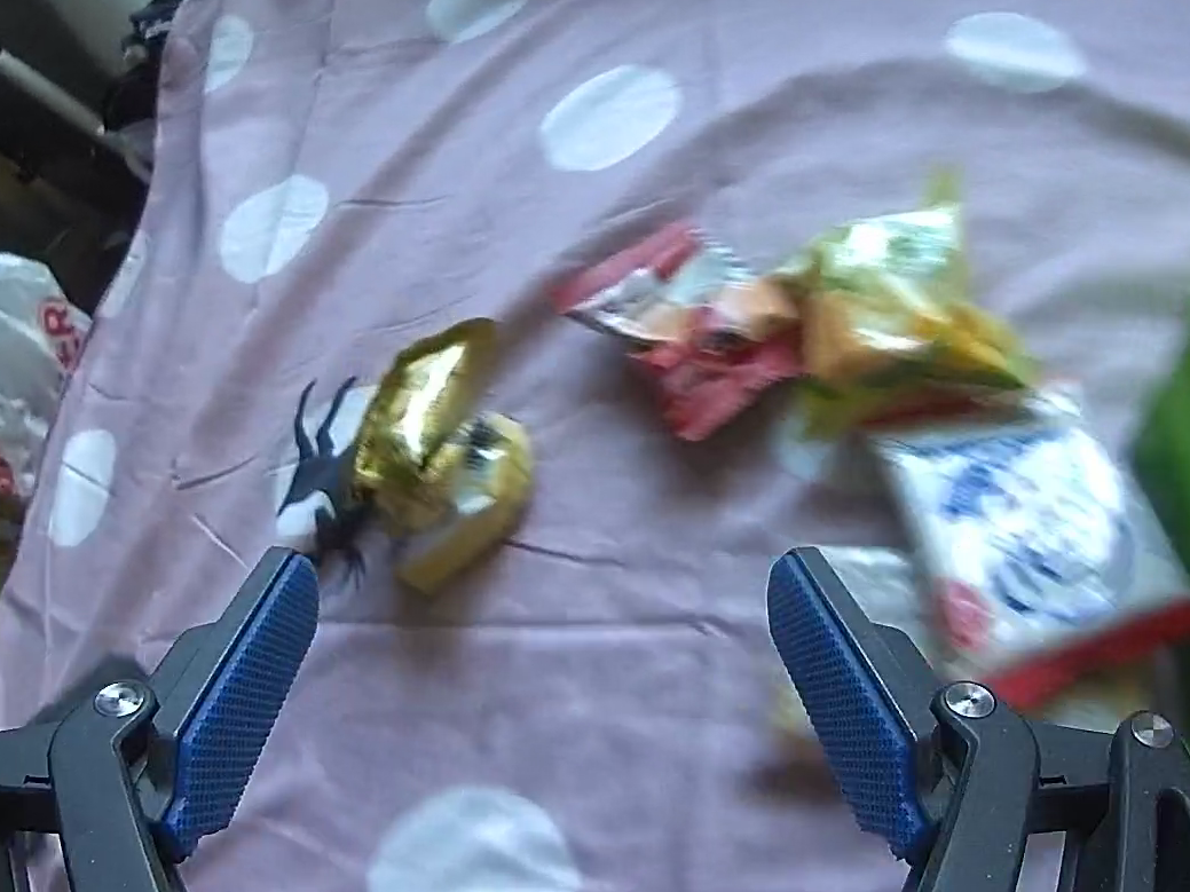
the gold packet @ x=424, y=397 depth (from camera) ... 0.220 m.
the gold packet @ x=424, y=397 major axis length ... 0.068 m.
